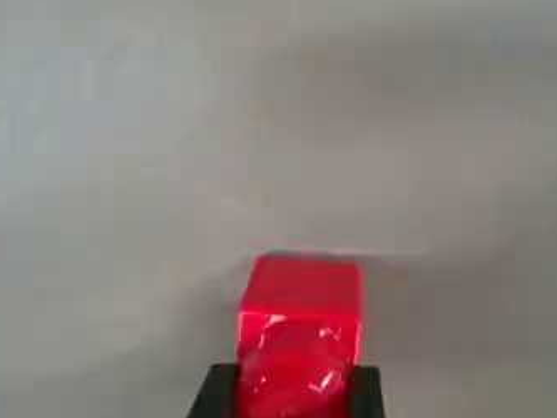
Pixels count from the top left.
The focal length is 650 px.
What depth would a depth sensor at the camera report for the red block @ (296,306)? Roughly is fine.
~0.17m
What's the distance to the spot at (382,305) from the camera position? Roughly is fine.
~0.20m
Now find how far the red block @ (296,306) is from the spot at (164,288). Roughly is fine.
~0.05m
